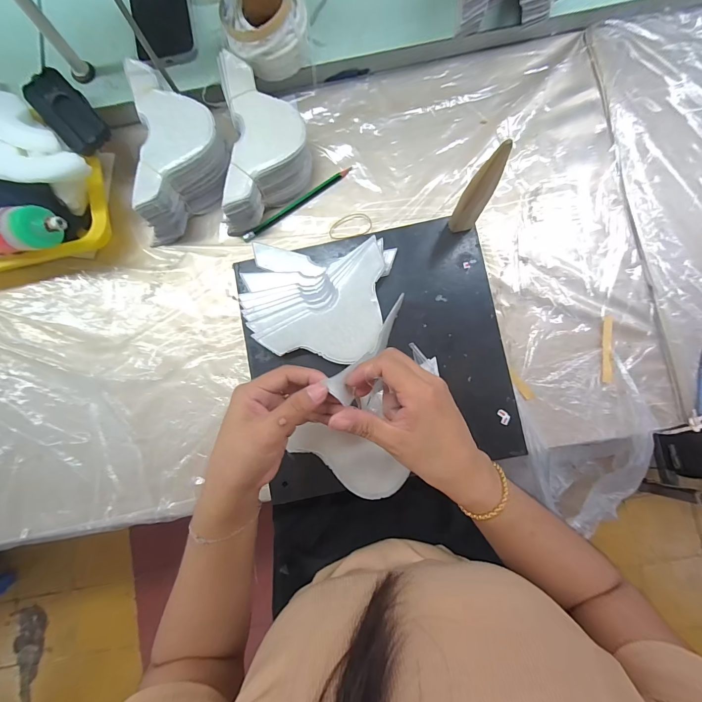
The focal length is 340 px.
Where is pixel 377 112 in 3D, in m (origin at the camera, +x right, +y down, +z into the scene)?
(0.036, -0.319, 0.459)

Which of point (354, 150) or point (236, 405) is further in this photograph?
point (354, 150)

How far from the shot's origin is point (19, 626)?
109.8 cm

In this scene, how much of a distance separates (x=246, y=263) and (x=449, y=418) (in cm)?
31.5

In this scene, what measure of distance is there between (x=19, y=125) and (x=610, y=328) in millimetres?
724

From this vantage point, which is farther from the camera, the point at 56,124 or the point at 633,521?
the point at 633,521

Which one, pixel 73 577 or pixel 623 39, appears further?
pixel 73 577

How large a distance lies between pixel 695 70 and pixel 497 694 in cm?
70.8

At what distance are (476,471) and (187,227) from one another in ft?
1.48

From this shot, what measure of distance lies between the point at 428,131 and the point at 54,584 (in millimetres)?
1661

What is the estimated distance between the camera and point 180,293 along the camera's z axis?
17.80 inches

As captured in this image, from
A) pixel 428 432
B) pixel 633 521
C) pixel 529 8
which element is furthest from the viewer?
pixel 633 521

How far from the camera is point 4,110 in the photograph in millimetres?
387

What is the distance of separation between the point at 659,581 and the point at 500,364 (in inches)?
48.90

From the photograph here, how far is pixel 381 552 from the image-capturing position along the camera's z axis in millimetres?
368

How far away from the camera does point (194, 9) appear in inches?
17.98

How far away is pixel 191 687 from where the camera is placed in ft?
0.83

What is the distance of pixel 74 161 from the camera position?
0.38 m

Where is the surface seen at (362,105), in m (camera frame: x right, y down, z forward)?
(0.015, -0.329, 0.461)

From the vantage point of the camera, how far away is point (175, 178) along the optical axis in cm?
39.8

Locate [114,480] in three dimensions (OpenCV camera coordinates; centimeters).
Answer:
(-29.7, 16.3, 43.2)

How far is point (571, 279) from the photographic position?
0.44 meters

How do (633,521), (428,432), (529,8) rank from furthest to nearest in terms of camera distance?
(633,521), (529,8), (428,432)
